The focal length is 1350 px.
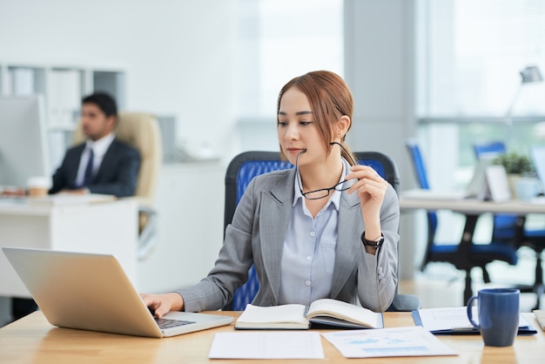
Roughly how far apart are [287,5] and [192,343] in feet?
27.5

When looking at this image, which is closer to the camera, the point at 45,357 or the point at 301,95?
the point at 45,357

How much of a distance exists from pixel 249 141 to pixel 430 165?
1.94 metres

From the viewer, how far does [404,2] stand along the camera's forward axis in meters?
9.49

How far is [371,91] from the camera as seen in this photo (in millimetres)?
9768

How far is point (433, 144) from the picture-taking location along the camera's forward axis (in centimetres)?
971

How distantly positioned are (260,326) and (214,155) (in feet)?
23.7

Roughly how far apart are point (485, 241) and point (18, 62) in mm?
3587

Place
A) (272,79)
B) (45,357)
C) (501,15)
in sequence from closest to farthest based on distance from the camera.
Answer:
(45,357) < (501,15) < (272,79)

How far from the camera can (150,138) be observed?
7.67 m

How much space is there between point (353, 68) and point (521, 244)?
8.97 feet

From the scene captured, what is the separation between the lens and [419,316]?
9.51ft

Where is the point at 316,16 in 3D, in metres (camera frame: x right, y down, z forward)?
(0.35, -1.30, 10.61)

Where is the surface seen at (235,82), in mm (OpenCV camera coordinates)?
(-307, -827, 11167)

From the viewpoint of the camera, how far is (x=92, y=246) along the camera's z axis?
6341 millimetres

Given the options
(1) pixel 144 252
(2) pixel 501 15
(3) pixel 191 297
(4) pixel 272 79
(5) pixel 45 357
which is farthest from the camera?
(4) pixel 272 79

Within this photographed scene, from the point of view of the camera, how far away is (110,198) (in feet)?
21.2

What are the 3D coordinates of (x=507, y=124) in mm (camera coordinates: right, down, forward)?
(1465, -360, 8369)

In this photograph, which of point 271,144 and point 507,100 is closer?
point 507,100

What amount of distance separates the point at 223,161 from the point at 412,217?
5.59 ft

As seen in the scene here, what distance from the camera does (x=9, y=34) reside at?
27.0 ft

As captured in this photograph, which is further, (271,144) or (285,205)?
(271,144)

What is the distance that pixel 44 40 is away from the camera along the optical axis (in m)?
8.61
